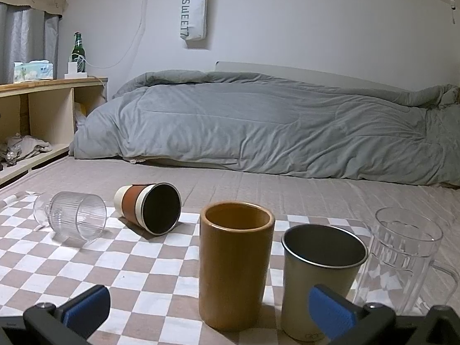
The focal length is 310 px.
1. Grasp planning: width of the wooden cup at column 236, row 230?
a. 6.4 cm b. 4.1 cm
a
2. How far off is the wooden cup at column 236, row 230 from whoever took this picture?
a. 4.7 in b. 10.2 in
b
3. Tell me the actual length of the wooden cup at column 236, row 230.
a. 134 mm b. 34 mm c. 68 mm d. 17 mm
a
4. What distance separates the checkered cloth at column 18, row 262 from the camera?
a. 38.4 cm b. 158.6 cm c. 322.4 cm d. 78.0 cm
a
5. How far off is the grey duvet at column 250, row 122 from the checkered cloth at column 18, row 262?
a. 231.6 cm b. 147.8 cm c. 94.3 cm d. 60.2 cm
c
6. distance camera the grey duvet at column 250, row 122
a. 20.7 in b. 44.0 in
b
